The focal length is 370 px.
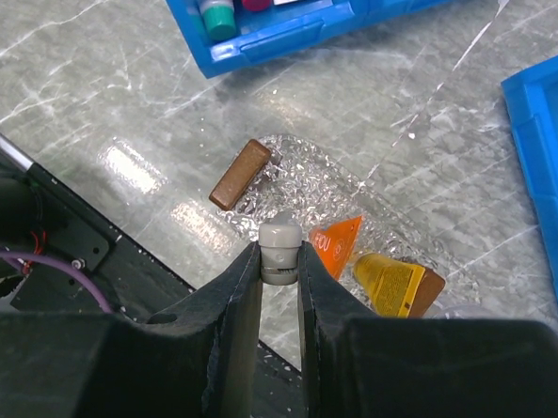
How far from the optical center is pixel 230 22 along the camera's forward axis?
337 millimetres

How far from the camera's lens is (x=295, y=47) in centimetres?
33.5

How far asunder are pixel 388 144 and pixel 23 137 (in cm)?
36.8

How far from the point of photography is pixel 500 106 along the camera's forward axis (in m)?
0.355

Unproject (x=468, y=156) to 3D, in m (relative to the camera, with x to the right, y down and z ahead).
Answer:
(0.188, -0.052, 0.358)

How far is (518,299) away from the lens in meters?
0.360

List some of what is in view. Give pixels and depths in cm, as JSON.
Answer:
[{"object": "brown stick", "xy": [241, 175], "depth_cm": 28.8}, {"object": "tray", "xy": [305, 175], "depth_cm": 36.7}, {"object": "orange tube", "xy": [335, 244], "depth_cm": 23.0}, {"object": "toothbrush", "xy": [279, 239], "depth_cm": 13.7}, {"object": "yellow tube", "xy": [391, 283], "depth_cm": 22.9}]

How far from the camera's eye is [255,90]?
1.205 feet

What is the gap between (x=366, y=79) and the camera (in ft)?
1.186

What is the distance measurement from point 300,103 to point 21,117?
0.284 m

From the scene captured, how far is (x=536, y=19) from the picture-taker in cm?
35.1

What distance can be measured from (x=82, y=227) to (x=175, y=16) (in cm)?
22.3

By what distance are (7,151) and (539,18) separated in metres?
0.550

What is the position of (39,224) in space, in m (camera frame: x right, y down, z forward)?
(-0.234, 0.016, 0.368)

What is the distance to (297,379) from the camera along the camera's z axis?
372mm
